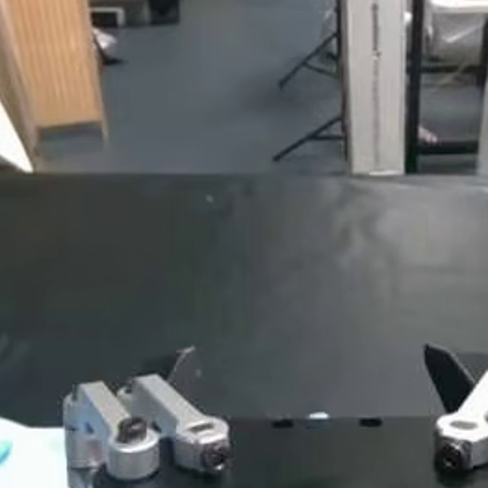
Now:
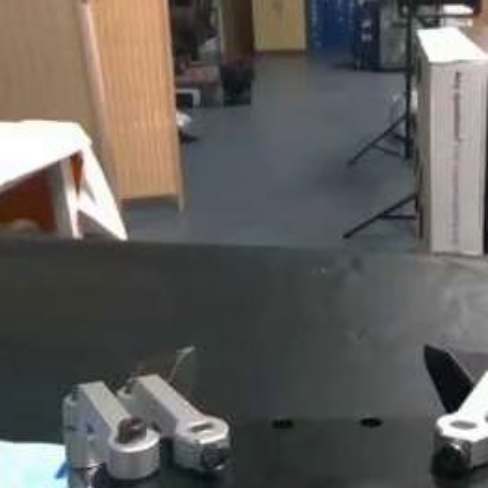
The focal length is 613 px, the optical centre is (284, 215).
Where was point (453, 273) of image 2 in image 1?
[351, 196]
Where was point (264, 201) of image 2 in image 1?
[191, 125]
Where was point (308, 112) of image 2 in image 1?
[238, 31]
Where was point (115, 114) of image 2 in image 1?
[23, 34]
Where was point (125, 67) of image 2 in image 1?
out of view
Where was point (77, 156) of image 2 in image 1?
out of view
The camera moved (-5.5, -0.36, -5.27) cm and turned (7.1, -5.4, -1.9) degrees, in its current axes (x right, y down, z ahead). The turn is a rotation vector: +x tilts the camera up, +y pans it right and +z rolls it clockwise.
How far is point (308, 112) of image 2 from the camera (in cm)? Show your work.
Same point in image 1: (238, 31)
Lens distortion: small
With the camera's turn undone = (238, 31) rotated by (-7.1, 5.4, 1.9) degrees = (301, 111)
Parallax in x = 301 - 308 = -7 px, too small to triangulate
Estimated depth ≈ 468.4 cm
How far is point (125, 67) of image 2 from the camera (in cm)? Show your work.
Same point in image 1: out of view, so can't triangulate
Estimated depth ≈ 255.5 cm
